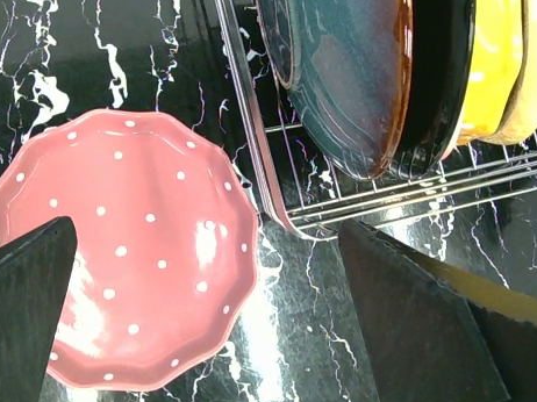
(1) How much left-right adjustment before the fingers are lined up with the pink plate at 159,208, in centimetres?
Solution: 4.1 centimetres left
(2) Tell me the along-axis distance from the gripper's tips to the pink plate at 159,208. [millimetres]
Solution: 113 millimetres
